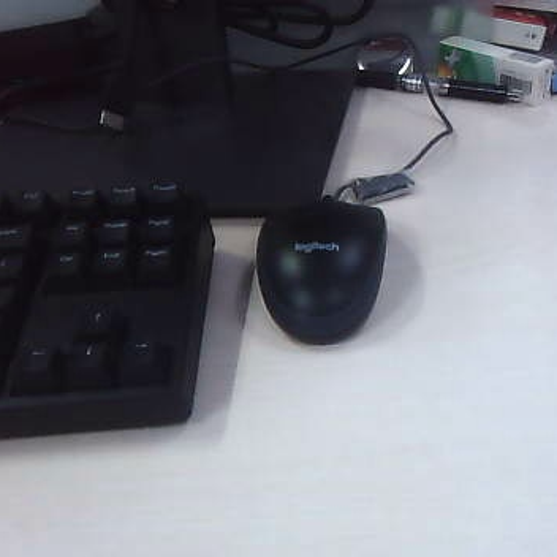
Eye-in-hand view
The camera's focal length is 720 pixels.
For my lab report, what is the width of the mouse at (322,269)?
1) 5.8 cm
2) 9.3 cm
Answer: 1
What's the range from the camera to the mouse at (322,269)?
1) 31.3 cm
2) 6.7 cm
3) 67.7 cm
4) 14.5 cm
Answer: 1
